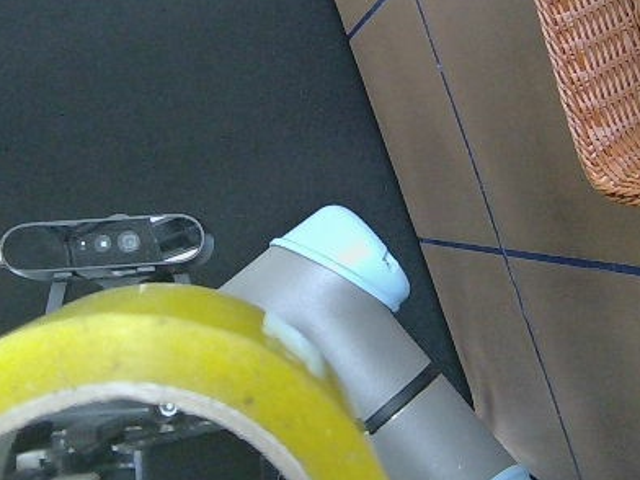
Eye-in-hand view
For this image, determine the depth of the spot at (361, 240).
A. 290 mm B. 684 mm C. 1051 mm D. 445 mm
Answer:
D
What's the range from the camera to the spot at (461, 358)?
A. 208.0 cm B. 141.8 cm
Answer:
B
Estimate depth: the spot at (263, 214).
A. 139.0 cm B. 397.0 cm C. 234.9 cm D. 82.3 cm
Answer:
A
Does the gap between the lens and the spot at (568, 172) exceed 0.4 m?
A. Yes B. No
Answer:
A
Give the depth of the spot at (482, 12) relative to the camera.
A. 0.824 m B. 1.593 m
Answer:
A
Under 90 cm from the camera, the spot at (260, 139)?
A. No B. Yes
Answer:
A
